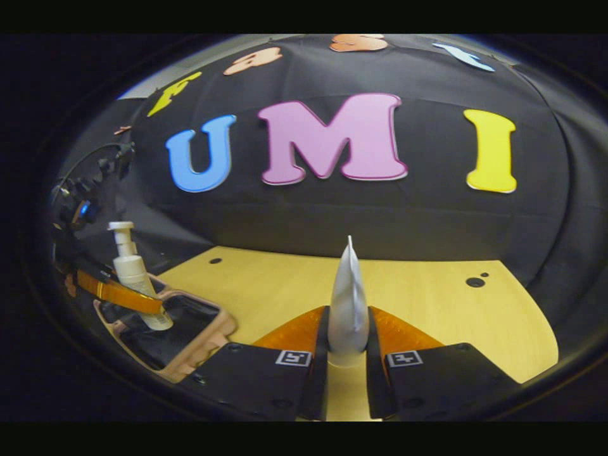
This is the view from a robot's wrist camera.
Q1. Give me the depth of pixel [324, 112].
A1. Its depth is about 42.1 centimeters.

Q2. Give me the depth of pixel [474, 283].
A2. Its depth is about 35.0 centimeters.

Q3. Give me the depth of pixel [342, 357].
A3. Its depth is about 8.8 centimeters.

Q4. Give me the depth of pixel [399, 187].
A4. Its depth is about 45.3 centimeters.

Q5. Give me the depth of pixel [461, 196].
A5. Its depth is about 38.9 centimeters.

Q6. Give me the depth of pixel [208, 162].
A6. Its depth is about 60.6 centimeters.

